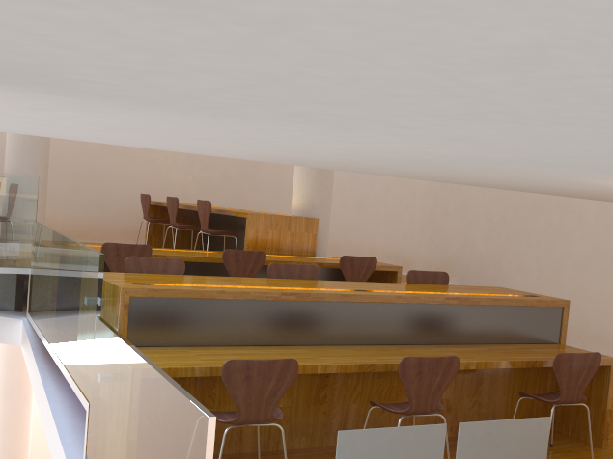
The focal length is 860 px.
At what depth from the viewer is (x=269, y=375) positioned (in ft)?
13.1

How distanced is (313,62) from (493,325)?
5.12 metres

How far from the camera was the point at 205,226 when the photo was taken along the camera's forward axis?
28.4 feet

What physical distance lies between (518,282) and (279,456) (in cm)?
440

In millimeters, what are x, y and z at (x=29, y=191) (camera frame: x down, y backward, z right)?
(-311, -7275, -2288)

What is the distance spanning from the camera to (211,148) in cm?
222

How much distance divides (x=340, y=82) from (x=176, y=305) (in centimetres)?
389

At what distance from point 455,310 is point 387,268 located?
258cm

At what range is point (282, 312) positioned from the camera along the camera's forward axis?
4.91 meters

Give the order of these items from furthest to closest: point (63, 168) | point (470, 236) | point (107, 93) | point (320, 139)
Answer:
1. point (63, 168)
2. point (470, 236)
3. point (320, 139)
4. point (107, 93)

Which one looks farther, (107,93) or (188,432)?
(188,432)

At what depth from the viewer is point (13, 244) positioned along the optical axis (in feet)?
23.7

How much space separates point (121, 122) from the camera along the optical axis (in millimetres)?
1649

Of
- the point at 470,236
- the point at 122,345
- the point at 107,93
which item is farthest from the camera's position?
the point at 470,236

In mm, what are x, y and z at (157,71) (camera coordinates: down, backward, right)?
(-161, -894, -151)

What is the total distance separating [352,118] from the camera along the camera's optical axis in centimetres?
116

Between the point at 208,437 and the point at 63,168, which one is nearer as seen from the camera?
the point at 208,437

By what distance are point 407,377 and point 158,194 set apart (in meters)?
7.72

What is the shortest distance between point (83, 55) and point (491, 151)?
2.82 feet

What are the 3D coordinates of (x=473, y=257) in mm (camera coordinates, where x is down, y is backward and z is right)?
(306, -9139, 1802)

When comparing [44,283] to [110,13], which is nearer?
[110,13]

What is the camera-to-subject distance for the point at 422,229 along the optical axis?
10016 millimetres

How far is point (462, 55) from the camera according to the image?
0.64 m
